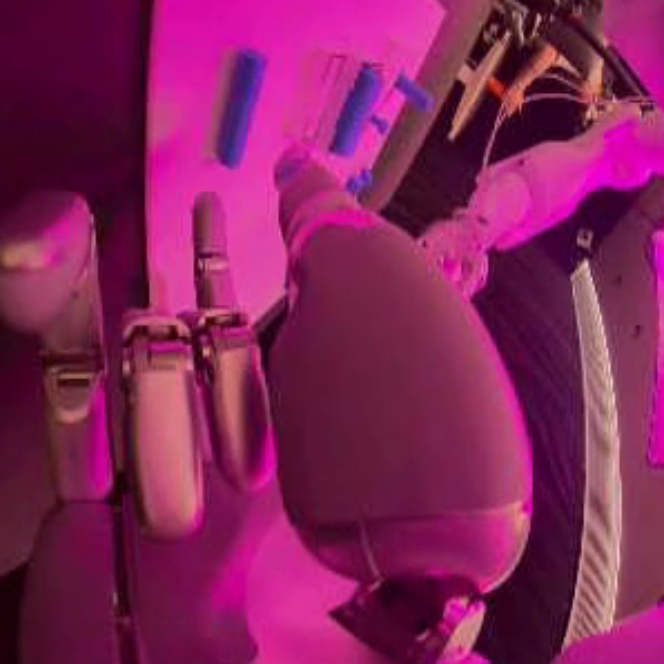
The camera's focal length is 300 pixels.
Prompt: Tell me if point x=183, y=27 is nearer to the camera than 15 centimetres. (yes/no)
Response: yes

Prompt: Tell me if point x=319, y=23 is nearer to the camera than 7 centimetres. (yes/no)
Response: no

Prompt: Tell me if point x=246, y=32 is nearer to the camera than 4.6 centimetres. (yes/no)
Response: no

